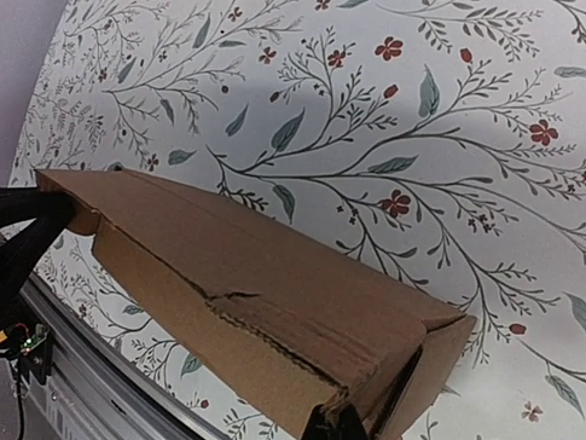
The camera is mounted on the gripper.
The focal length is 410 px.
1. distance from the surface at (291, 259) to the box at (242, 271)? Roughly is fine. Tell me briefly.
Around 4 cm, point to point.
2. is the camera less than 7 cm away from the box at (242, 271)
No
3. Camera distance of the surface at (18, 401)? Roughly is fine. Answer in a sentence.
It's 45 cm away.
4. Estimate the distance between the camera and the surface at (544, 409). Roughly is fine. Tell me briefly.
16 cm.
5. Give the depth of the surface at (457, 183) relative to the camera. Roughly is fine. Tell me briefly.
20 cm or so.
